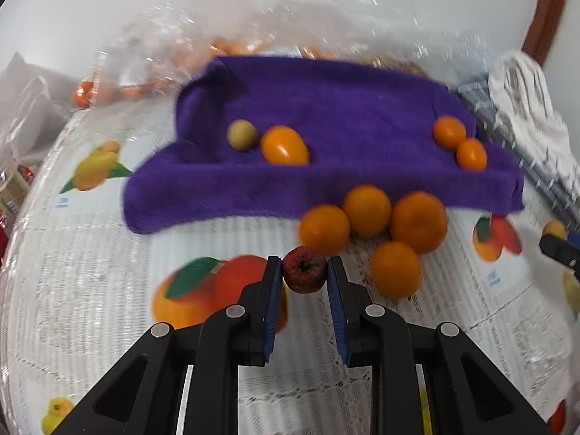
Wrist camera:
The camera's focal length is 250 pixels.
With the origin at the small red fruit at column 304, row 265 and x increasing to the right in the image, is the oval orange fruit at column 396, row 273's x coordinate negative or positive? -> positive
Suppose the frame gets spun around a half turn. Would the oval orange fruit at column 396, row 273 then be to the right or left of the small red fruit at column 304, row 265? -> left
